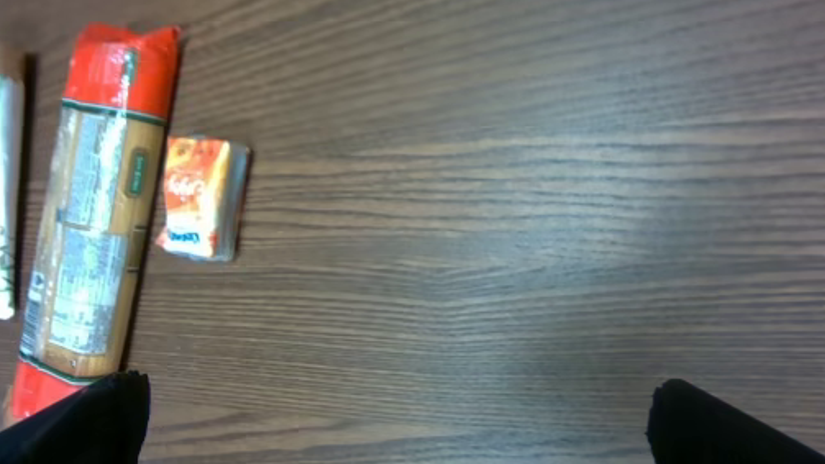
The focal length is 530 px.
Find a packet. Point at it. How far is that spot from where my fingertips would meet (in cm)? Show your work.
Where the fingertips would meet: at (397, 404), depth ≈ 9.5 cm
Packet: at (204, 169), depth ≈ 33.2 cm
Ahead = object depth − fingertip depth = 33.2 − 9.5 = 23.7 cm
Right of the fingertips ≈ -12.1 cm
Down from the fingertips ≈ -5.9 cm
Straight-line distance = √(ahead² + right² + down²) = √(23.7² + (-12.1)² + (-5.9)²) = 27.3 cm
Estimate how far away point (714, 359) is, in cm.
26.3
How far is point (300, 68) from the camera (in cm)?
35.2
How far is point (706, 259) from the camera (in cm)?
26.8
